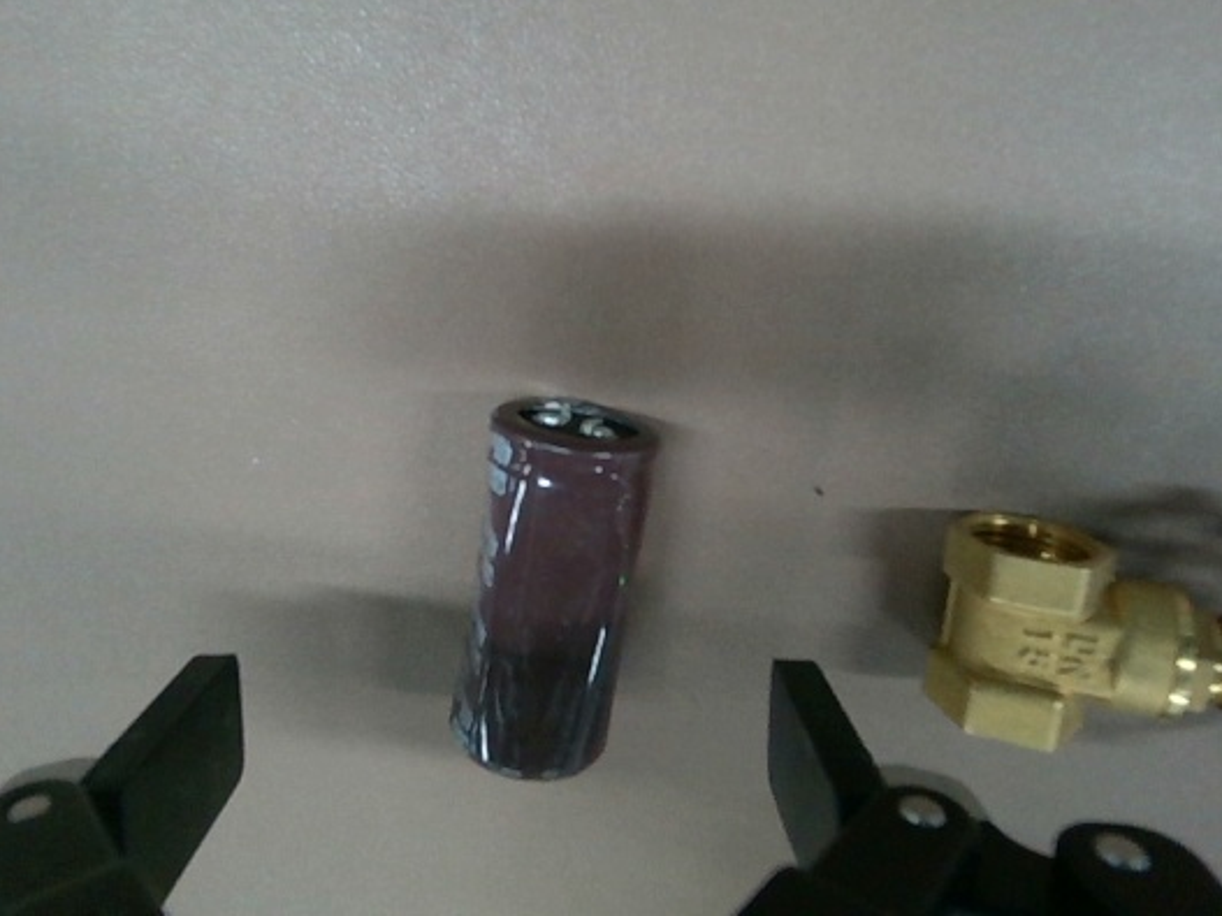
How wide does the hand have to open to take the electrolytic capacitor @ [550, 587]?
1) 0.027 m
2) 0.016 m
1
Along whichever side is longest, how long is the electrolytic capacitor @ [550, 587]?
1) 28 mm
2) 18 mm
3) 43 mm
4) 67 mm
4
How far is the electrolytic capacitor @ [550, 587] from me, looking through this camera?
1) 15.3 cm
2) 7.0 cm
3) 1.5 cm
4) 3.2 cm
1
